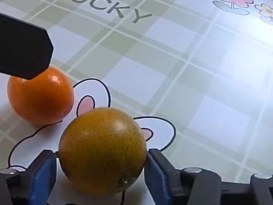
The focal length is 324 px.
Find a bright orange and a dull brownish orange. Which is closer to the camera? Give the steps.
Bright orange: at (41, 100), depth ≈ 17.3 cm
Dull brownish orange: at (102, 150), depth ≈ 12.3 cm
Compare the depths: 12.3 < 17.3
Closer: dull brownish orange
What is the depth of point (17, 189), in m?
0.09
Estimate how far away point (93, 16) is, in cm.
26.7
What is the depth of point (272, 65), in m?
0.23
